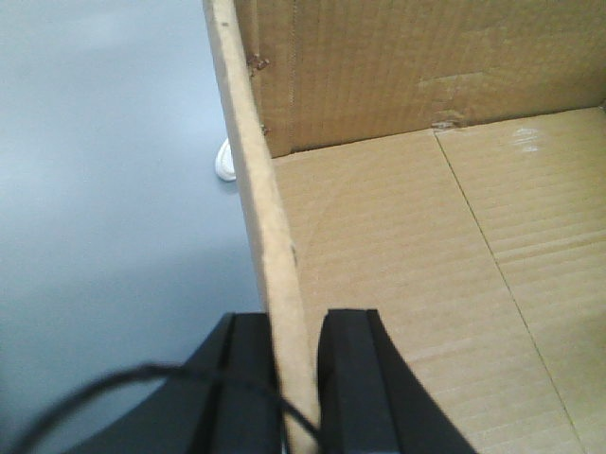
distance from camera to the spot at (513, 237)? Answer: ~324 mm
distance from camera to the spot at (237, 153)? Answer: ~132 mm
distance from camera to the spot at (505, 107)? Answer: ~360 mm
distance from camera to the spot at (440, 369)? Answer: ~280 mm
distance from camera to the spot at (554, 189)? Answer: ~346 mm
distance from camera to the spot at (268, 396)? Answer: ~85 mm
